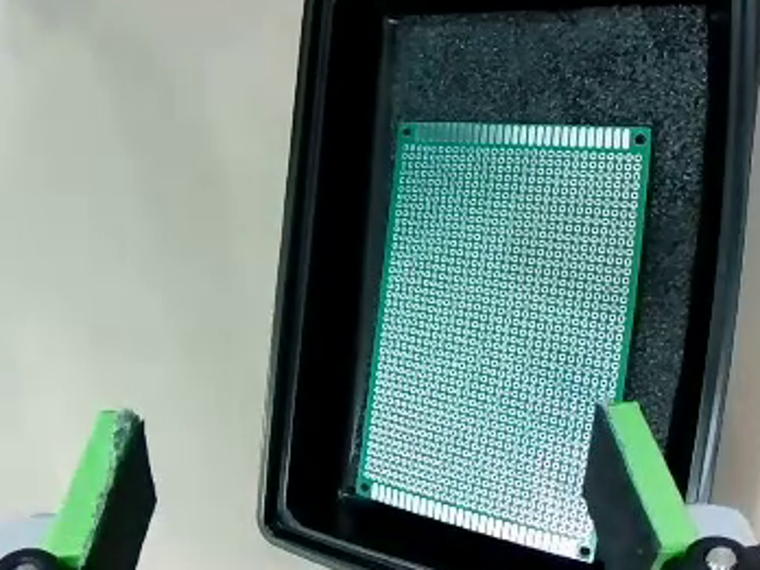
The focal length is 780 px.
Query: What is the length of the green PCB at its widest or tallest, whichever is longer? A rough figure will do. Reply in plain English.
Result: Best guess, 12 centimeters.
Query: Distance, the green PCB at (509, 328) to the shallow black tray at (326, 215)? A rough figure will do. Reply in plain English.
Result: Just about 7 centimeters.
